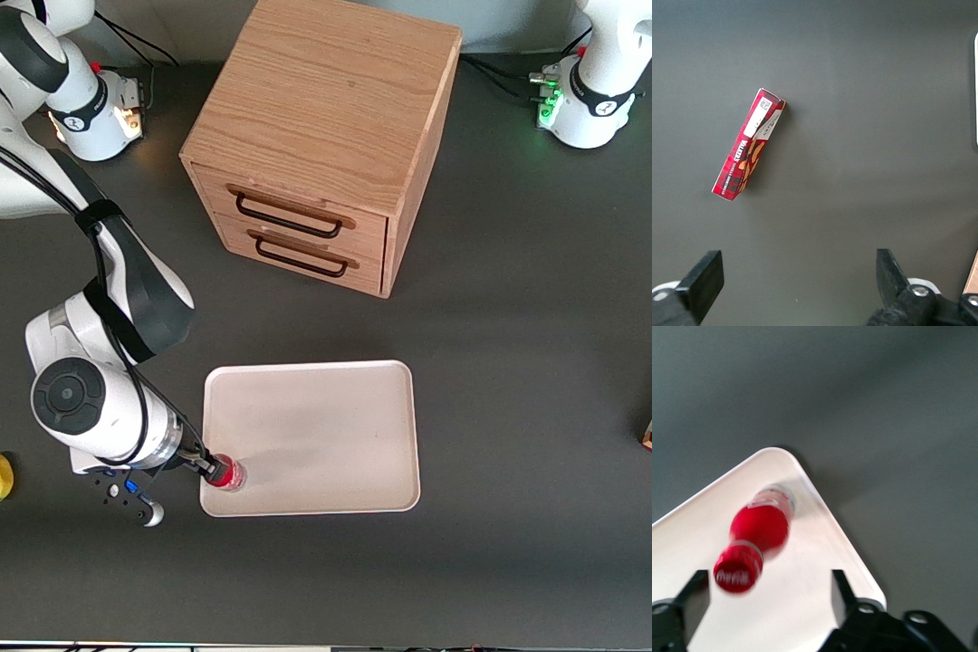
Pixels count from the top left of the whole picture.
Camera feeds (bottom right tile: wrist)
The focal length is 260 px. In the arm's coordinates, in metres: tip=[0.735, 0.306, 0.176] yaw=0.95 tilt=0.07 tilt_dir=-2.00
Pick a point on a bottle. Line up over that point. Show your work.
Bottle: pixel (759, 534)
Spot straight below the gripper: (775, 549)
Error right in the picture ~ -0.011 m
Error up in the picture ~ 0.014 m
Picture right, in the arm's axes = (cos(yaw), sin(yaw)) = (cos(0.95), sin(0.95)) = (0.582, 0.813)
Picture up, in the arm's axes = (-sin(yaw), cos(yaw)) = (-0.813, 0.582)
Move = error right * picture right + error up * picture up = -0.011 * (0.582, 0.813) + 0.014 * (-0.813, 0.582) = (-0.018, -0.001) m
New position = tip + move = (0.735, 0.306) + (-0.018, -0.001) = (0.717, 0.305) m
Length of the move = sqrt((-0.018)**2 + (-0.001)**2) = 0.018 m
Lined up before moving (within 0.02 m)? 0.018 < 0.02, so yes
